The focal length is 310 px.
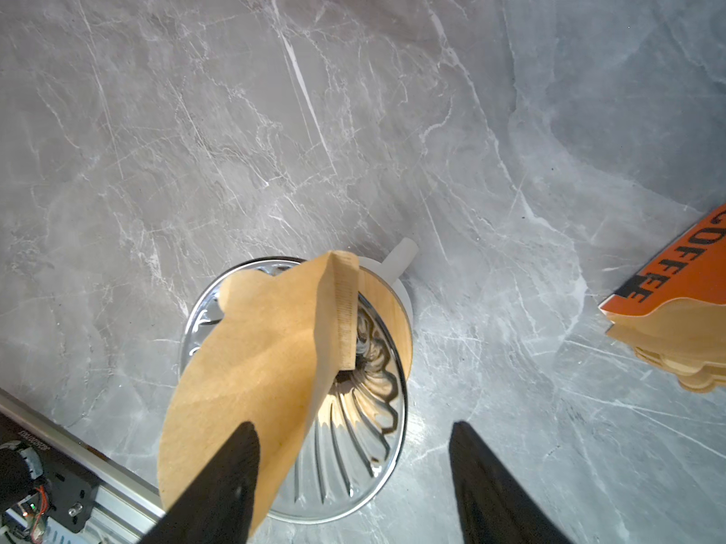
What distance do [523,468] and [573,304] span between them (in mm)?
143

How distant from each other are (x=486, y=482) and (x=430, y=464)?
0.826ft

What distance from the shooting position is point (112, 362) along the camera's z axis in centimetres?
34.7

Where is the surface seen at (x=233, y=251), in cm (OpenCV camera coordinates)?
(-13.2, -2.0, 30.9)

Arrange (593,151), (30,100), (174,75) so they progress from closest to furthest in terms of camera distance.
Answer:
(593,151) < (174,75) < (30,100)

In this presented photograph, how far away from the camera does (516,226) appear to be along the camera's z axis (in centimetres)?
26.1

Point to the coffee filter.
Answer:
[253,367]

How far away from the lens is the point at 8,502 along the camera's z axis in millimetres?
341

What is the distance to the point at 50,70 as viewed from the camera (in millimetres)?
329

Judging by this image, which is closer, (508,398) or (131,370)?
(508,398)

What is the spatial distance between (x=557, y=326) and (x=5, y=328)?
61.6cm

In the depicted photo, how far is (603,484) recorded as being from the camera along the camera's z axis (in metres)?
0.27

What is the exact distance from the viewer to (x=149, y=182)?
12.58 inches

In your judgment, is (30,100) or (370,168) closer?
(370,168)

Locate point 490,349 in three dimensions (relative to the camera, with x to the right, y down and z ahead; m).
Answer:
(0.113, 0.064, 0.274)

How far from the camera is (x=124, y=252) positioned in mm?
332

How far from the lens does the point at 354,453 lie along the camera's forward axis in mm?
134

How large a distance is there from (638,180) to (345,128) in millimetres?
244
